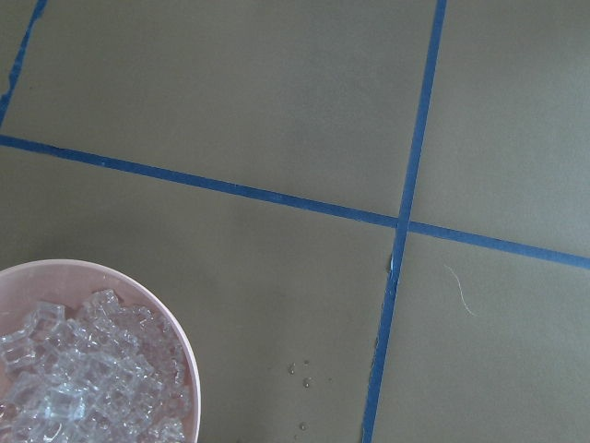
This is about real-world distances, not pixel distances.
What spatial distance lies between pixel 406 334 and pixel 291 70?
0.28m

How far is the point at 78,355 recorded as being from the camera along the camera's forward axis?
1.091 feet

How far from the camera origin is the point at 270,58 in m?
0.43

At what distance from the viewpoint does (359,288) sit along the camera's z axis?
389mm

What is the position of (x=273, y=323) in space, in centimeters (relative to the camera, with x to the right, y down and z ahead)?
(-2.0, 9.3, 38.3)

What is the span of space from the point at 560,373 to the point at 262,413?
267 millimetres

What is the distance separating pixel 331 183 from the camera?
0.41m

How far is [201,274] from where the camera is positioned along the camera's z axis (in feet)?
1.28

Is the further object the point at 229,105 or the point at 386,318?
the point at 229,105

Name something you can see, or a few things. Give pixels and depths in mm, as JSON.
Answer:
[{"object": "ice", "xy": [84, 378], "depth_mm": 322}]

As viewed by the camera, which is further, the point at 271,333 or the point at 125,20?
the point at 125,20

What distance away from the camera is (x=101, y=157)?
1.338 ft

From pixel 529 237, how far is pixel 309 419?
0.856 feet

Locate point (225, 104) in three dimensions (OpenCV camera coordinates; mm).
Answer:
(-69, -113, 418)

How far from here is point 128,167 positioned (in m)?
0.41

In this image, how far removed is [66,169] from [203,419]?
263mm

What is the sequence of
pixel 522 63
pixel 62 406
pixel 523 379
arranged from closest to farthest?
pixel 62 406 < pixel 523 379 < pixel 522 63

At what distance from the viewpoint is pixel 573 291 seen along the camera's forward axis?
391 millimetres
